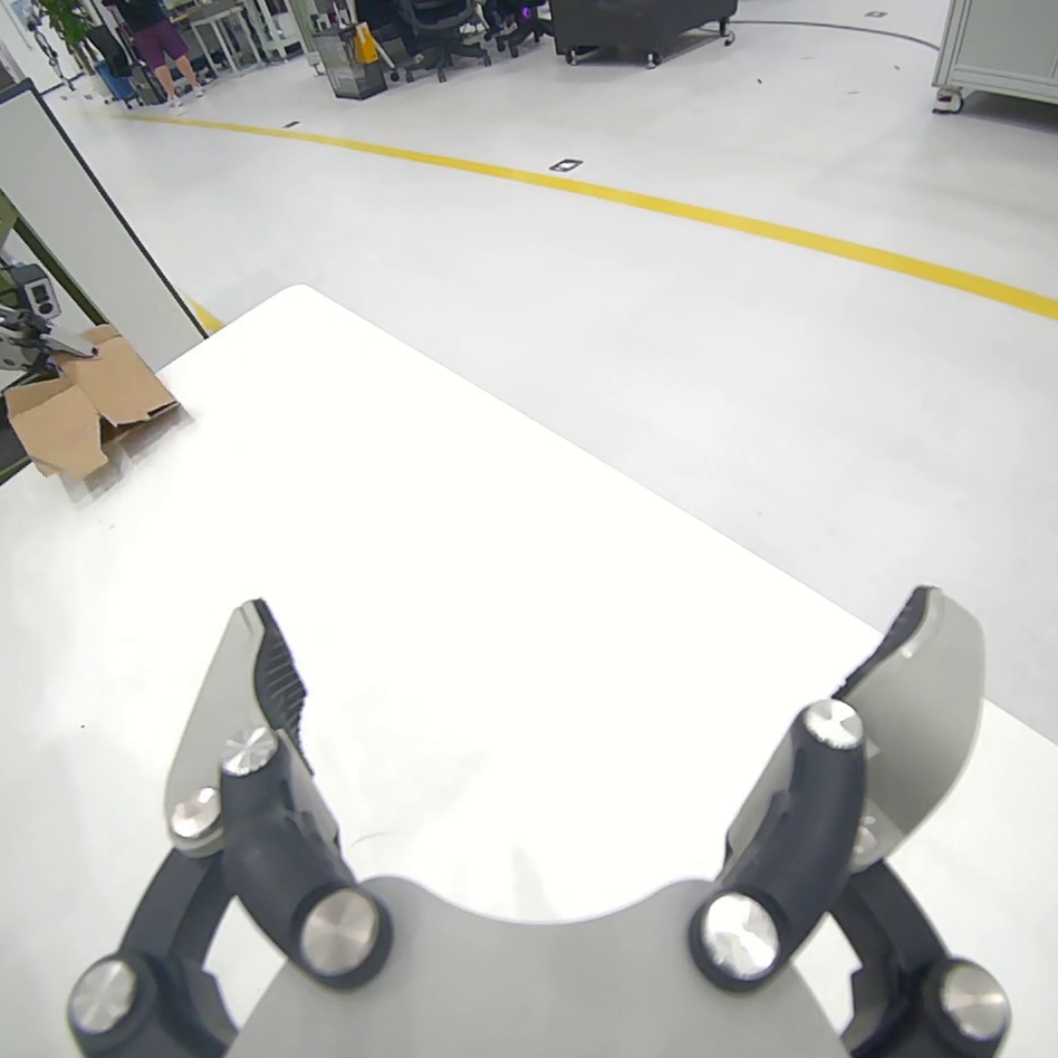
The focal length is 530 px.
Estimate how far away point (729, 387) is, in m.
1.345
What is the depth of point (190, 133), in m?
3.138
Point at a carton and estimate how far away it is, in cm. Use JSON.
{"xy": [64, 419], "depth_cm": 52.4}
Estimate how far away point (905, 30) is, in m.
2.791
